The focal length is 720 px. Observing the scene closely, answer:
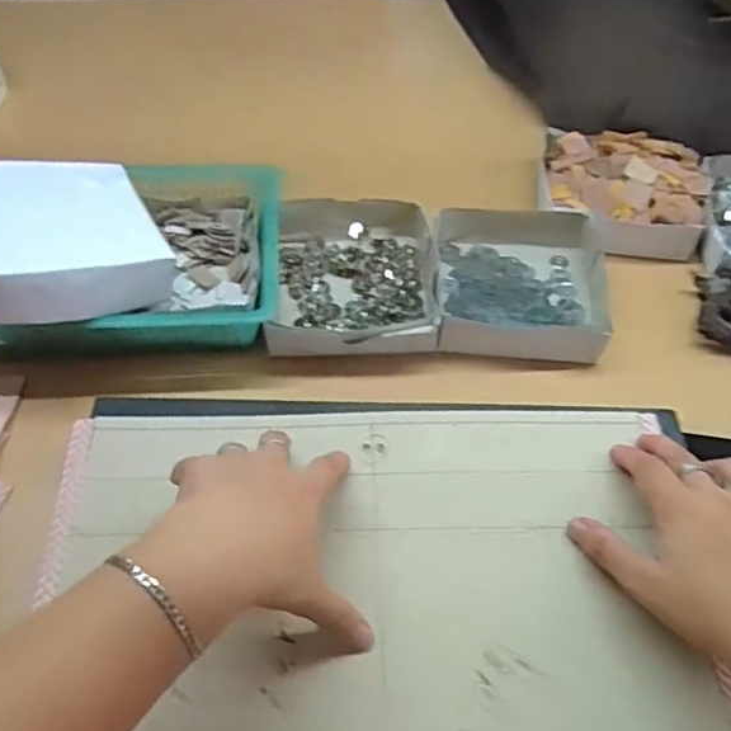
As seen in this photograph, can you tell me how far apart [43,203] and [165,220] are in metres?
0.110

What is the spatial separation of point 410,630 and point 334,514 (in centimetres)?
8.4

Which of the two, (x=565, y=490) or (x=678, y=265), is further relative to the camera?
(x=678, y=265)

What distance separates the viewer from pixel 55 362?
1.773 feet

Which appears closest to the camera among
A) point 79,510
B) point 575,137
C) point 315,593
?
point 315,593

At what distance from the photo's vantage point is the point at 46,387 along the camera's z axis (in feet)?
1.768

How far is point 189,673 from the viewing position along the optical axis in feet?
1.252

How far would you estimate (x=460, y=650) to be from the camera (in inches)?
15.47

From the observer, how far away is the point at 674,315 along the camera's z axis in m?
0.586

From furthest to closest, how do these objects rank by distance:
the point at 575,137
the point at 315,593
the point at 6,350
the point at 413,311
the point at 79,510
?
the point at 575,137
the point at 413,311
the point at 6,350
the point at 79,510
the point at 315,593

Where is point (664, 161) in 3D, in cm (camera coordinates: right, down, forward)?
(26.0, -17.7, 63.4)

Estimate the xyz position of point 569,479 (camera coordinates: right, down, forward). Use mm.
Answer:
(132, 73, 464)

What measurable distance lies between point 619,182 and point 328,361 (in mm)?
298

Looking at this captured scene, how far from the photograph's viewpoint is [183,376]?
0.548m

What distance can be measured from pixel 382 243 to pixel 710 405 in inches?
11.60

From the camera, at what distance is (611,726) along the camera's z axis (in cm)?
37.7

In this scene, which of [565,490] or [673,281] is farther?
[673,281]

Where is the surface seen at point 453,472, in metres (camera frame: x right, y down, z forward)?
(0.058, 0.070, 0.471)

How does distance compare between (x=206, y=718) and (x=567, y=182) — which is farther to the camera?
(x=567, y=182)

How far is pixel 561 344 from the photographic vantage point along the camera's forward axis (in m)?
0.564

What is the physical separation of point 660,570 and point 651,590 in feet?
0.041

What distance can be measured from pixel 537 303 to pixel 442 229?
0.109 m

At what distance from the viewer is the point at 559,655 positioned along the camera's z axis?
39.7 centimetres
